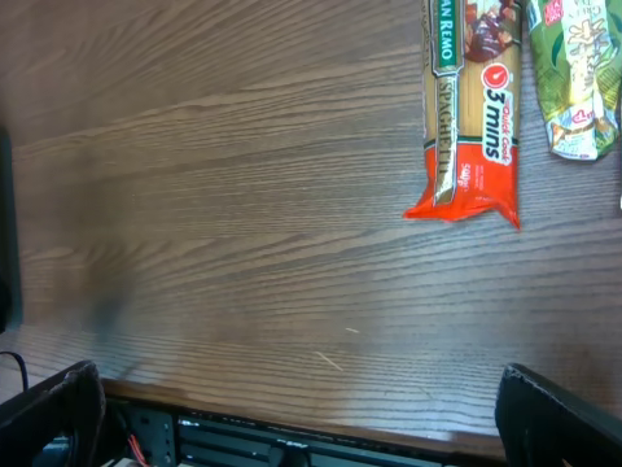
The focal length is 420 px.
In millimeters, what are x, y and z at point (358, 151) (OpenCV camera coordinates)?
(45, -79, 404)

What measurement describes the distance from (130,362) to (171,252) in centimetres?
16.8

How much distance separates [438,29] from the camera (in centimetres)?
32.7

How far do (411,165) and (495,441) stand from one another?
0.809 feet

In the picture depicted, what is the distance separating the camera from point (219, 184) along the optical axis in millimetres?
475

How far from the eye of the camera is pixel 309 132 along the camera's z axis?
42.4 centimetres

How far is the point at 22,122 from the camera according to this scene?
2.060 feet

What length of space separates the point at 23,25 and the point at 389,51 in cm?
57.7

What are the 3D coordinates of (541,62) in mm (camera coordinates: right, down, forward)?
(168, -125, 310)

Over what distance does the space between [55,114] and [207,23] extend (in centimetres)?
28.9

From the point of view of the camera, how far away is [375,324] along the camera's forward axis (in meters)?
0.404

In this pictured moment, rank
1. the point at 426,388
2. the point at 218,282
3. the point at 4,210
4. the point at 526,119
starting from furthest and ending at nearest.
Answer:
the point at 4,210 > the point at 218,282 > the point at 426,388 > the point at 526,119

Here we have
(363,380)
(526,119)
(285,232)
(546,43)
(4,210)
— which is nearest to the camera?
(546,43)

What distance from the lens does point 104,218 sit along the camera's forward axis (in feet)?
1.835

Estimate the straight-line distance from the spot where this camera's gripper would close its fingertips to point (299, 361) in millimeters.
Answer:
359

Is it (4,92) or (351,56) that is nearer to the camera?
(351,56)

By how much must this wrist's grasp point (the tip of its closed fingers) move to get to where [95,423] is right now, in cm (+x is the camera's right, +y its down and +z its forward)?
(-4.5, 0.8, -0.3)

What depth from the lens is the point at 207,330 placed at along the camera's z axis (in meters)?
0.491

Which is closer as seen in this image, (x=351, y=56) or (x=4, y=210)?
(x=351, y=56)

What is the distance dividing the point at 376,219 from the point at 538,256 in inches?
5.42

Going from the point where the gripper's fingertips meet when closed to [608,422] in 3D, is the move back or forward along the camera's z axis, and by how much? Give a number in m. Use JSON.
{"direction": "back", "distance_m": 0.027}

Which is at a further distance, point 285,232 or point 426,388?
point 285,232

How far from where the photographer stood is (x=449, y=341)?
375mm

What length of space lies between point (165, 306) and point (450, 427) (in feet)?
1.137

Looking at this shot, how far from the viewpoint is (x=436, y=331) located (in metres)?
0.380

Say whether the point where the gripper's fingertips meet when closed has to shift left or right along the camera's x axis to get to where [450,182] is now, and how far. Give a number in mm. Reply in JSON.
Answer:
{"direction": "right", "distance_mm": 109}

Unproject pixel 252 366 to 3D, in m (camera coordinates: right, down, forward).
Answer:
(-0.066, 0.148, 0.466)
